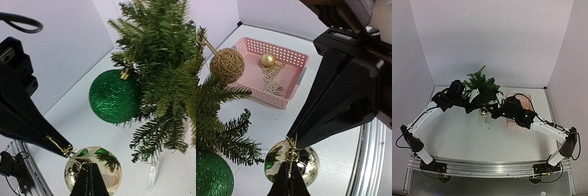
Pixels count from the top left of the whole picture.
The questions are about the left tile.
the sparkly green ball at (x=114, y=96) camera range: 16.8 cm.
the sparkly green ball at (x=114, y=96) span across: 7.1 cm.
